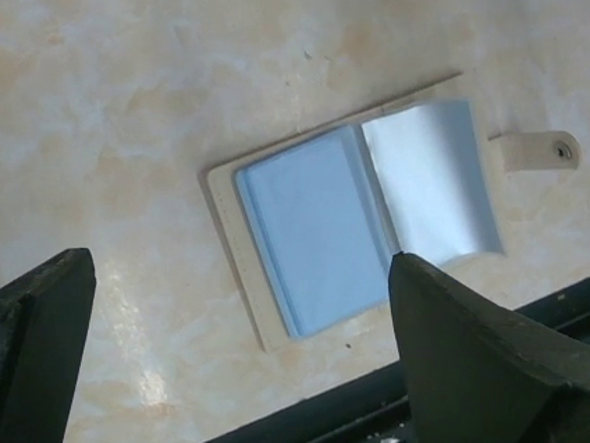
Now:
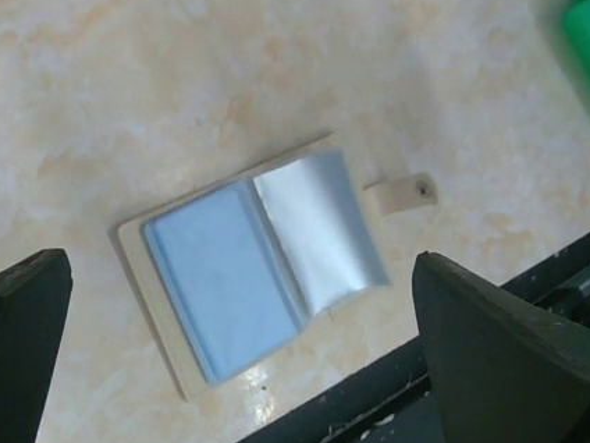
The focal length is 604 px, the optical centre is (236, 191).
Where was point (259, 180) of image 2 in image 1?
[368, 128]
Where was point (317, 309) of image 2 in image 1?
hidden
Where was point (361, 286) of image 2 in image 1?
[468, 250]
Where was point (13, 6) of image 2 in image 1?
out of view
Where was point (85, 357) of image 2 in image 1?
[167, 301]
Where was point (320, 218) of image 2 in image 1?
[434, 174]
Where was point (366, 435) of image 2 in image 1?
hidden
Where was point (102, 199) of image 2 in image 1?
[193, 139]
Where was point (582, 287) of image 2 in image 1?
out of view
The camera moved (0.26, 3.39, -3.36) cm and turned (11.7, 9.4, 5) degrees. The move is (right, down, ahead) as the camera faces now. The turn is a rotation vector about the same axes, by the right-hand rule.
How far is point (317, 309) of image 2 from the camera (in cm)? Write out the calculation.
Same point in image 1: hidden, so can't triangulate
Depth ≈ 35.8 cm
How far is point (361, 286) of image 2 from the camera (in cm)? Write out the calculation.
Same point in image 1: (468, 250)
Lens distortion: small
Without the rotation = (468, 250) rotated by (-11.7, -9.4, -5) degrees = (376, 356)
Disparity in y = 356 - 286 = 70 px
Pixels from centre = 356 - 191 = 165 px
Depth = (focal length × move down - pixels from centre × move ahead) / disparity = (604 × 3.39 - 165 × (-3.36)) / 70 = (2047.56 - (-554.4)) / 70 = 2601.96 / 70 = 37.2 cm
